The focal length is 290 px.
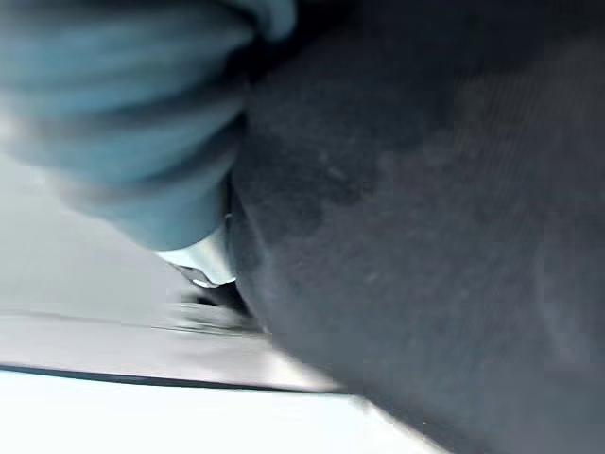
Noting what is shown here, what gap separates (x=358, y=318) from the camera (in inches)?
2.90

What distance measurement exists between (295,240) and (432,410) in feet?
0.181

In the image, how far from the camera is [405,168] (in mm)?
60

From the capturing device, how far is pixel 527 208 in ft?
0.220

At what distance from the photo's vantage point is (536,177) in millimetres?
63

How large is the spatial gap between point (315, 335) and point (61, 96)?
0.079 metres

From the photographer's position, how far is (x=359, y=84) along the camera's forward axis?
0.060 metres

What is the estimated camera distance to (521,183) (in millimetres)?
57

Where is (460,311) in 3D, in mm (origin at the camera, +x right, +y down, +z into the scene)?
(35, 15, 60)

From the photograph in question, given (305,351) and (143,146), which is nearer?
(143,146)

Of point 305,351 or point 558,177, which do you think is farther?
point 305,351

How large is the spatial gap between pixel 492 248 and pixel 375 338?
0.035 meters

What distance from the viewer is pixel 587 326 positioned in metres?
0.047

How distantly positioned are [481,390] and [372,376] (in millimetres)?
27

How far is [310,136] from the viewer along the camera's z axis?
6.7cm

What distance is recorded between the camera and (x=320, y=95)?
2.52 inches

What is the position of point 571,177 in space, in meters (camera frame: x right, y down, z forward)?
(0.062, -0.014, 0.063)

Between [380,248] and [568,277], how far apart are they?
0.044 m

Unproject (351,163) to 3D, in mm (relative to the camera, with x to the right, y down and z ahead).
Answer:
(13, -17, 65)

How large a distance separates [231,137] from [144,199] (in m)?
0.027
